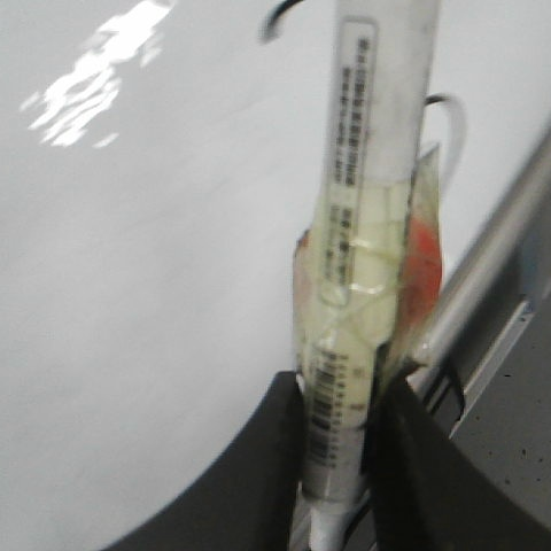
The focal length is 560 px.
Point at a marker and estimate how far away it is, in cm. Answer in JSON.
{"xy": [383, 37], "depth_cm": 7.5}
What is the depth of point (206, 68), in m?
0.184
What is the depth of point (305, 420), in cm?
9.6
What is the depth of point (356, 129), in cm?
7.9
